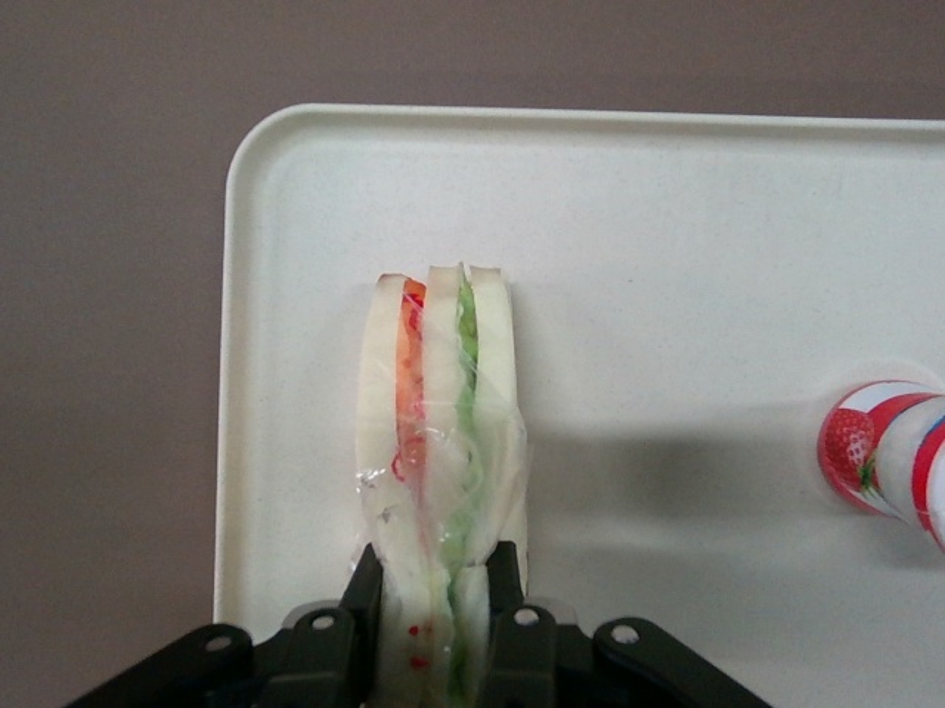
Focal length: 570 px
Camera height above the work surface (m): 0.227
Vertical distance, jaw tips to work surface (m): 0.068
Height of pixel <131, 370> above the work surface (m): 0.000
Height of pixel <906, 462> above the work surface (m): 0.054
